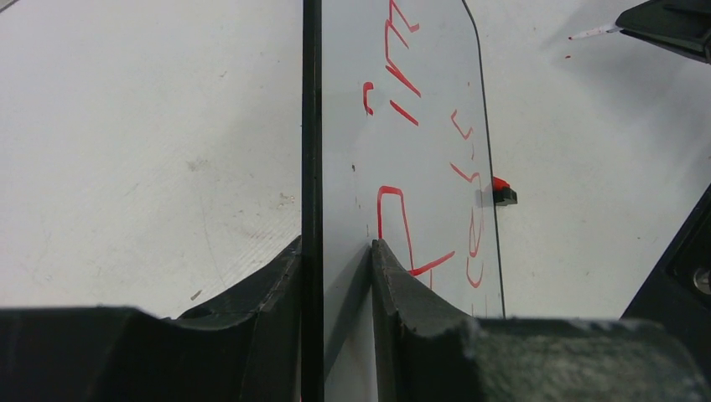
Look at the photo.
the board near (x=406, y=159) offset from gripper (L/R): right: 3.2 centimetres
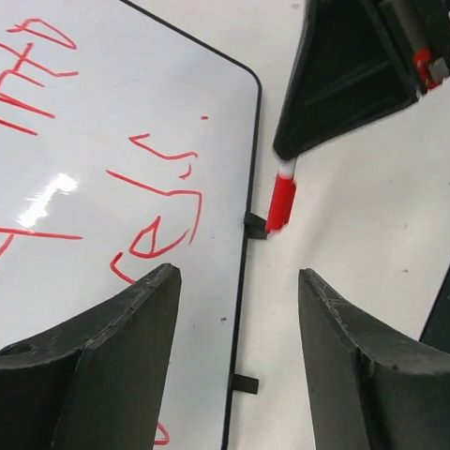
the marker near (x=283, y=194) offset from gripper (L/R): right: 2.5 centimetres
